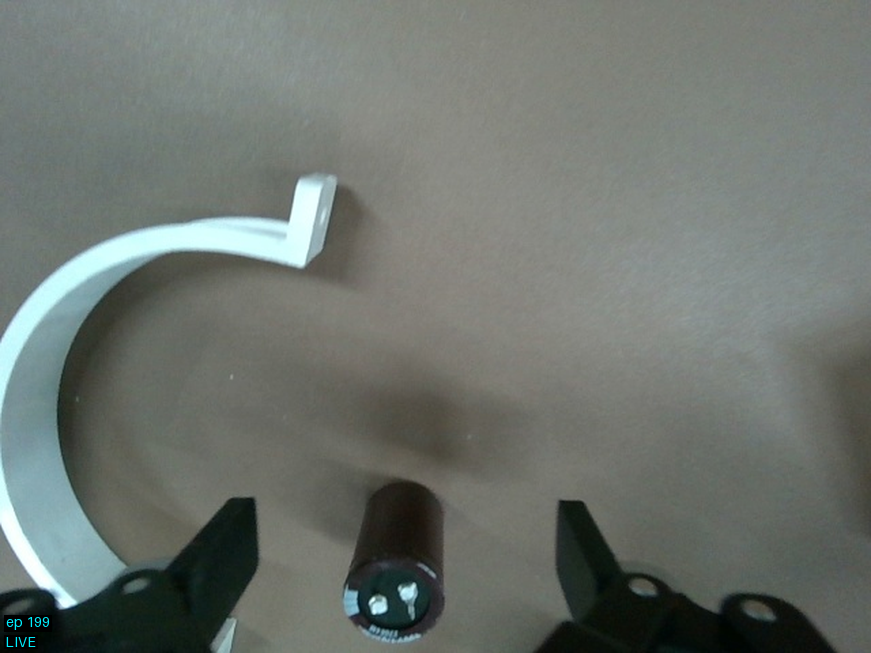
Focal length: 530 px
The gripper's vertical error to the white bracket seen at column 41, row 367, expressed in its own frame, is 5.0 cm up.
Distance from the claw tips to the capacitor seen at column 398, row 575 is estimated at 1.8 cm.
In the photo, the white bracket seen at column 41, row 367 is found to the left of the gripper.
